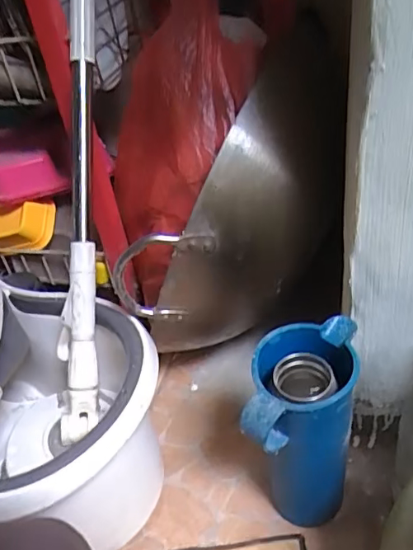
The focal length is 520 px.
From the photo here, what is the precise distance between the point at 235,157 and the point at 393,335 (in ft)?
0.777

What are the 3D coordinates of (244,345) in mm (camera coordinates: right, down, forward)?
(57, 105, 776)

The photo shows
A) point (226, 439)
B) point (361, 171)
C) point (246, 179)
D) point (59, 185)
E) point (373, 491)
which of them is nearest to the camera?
point (361, 171)

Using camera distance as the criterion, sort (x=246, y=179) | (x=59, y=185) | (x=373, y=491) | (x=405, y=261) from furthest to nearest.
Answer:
(x=59, y=185)
(x=373, y=491)
(x=246, y=179)
(x=405, y=261)

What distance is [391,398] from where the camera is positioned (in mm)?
579

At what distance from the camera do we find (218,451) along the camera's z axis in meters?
0.653

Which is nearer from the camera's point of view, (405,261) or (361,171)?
(361,171)

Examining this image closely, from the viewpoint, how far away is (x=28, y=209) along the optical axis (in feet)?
2.432

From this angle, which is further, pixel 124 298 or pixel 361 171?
pixel 124 298

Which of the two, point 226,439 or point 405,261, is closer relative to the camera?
point 405,261

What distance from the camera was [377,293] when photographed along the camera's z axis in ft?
1.615

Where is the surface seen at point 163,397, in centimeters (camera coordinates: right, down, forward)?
(-6.0, 17.3, 73.4)

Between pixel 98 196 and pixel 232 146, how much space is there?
266mm

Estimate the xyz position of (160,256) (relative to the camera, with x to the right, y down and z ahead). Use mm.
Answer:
(-55, -22, 627)

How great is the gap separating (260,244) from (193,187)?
9.8cm

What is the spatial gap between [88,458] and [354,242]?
298 millimetres

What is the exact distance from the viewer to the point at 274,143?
1.742 ft

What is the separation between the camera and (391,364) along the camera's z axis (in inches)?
21.39

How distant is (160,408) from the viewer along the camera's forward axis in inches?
28.50

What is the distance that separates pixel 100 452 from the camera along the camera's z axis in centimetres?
45.3

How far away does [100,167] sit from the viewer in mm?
697

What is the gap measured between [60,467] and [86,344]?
0.517 feet

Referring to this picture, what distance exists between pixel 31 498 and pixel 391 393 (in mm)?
383
